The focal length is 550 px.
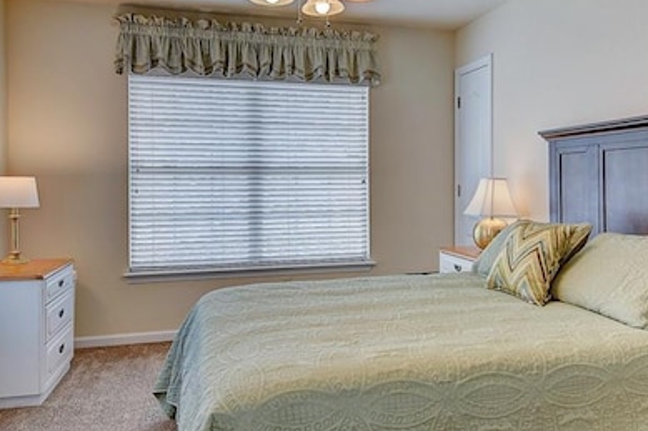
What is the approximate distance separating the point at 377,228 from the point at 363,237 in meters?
0.14

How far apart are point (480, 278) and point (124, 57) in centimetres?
298

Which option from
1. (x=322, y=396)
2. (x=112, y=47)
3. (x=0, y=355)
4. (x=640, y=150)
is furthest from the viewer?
(x=112, y=47)

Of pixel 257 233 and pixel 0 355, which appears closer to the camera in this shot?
pixel 0 355

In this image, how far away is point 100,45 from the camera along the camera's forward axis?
13.4 feet

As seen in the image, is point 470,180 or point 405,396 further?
point 470,180

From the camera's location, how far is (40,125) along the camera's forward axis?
4026mm

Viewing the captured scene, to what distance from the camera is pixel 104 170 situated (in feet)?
13.6

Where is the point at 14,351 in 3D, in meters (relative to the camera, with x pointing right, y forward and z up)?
(-1.66, 3.13, -0.73)

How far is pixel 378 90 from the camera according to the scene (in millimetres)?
4577

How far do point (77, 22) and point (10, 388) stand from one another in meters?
2.50

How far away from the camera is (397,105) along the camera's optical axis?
4.63 meters

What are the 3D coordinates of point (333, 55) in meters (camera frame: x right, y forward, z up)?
(0.09, 4.39, 1.31)

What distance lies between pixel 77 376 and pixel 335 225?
6.99 ft

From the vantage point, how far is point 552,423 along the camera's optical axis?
1672 millimetres

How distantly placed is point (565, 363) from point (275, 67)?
326cm

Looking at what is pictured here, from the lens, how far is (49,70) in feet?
13.1

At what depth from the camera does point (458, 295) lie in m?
2.47

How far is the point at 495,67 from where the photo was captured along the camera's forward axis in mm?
4038

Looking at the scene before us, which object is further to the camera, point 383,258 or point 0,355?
point 383,258

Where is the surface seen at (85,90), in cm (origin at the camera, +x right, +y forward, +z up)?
(-173, 407, 92)

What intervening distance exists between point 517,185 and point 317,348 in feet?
8.34

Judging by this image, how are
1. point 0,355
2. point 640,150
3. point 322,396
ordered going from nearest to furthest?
point 322,396
point 640,150
point 0,355
